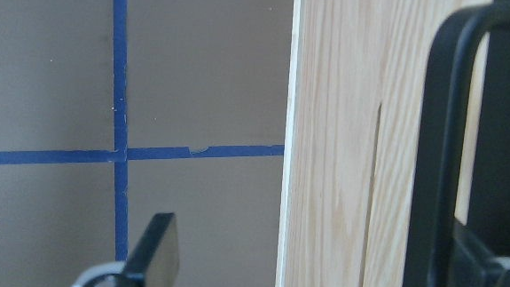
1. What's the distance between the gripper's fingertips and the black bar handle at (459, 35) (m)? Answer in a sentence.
Right now, the black bar handle at (459, 35) is 0.09 metres from the gripper tips.
